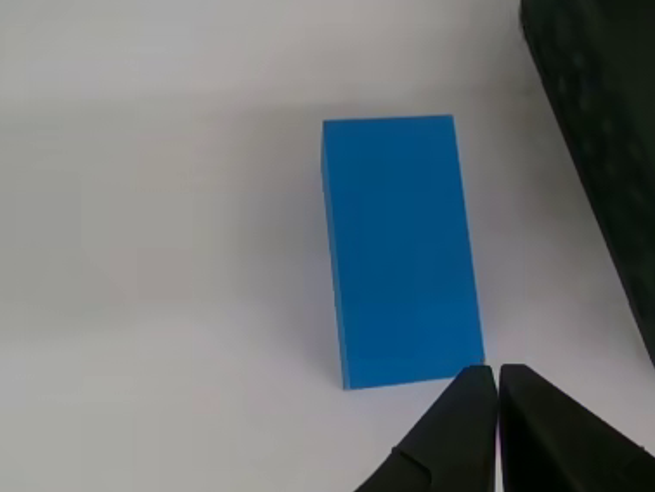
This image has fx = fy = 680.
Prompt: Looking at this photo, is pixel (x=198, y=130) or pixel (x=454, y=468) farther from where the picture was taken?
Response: Pixel (x=198, y=130)

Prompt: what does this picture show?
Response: it shows a blue block on a white surface, with dark gripper fingers near it and part of a black object in the corner.

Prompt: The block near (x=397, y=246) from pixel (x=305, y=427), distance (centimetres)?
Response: Approximately 7.4 cm

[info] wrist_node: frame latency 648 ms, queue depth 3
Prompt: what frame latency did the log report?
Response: the log reported a frame latency of 648 ms.

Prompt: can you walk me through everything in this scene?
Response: a plain blue rectangular block is lying on a smooth white surface. the dark tips of a gripper poke in from the bottom right, and part of a black object with a bumpy-looking side is cut off at the top right.

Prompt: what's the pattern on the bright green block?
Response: the block is actually blue, and it's plain with no visible pattern.

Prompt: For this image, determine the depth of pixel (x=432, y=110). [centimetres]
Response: Approximately 25.4 cm

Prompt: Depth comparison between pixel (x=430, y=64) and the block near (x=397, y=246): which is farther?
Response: Pixel (x=430, y=64)

